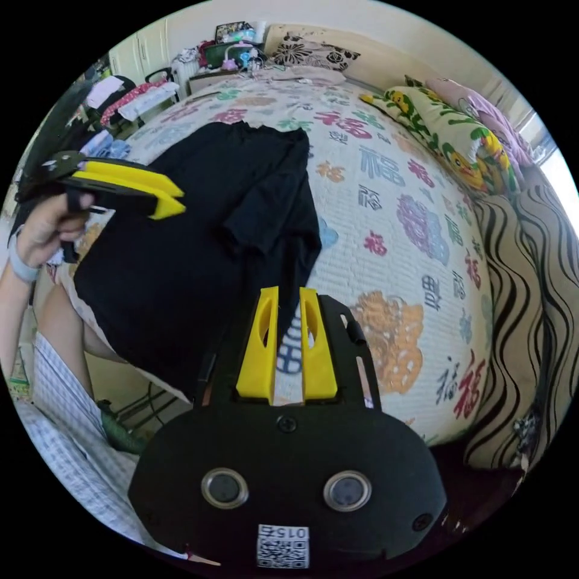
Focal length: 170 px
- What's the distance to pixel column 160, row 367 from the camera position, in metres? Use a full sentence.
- Along the camera's viewing axis, pixel column 160, row 367 is 0.215 m out.
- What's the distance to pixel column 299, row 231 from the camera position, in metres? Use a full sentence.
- Along the camera's viewing axis, pixel column 299, row 231 is 0.262 m out.
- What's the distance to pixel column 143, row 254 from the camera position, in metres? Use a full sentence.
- Along the camera's viewing axis, pixel column 143, row 254 is 0.232 m out.
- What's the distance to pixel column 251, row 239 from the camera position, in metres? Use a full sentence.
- Along the camera's viewing axis, pixel column 251, row 239 is 0.252 m out.
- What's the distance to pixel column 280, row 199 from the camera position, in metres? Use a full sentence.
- Along the camera's viewing axis, pixel column 280, row 199 is 0.266 m out.
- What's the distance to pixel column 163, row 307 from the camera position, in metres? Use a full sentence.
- Along the camera's viewing axis, pixel column 163, row 307 is 0.227 m out.
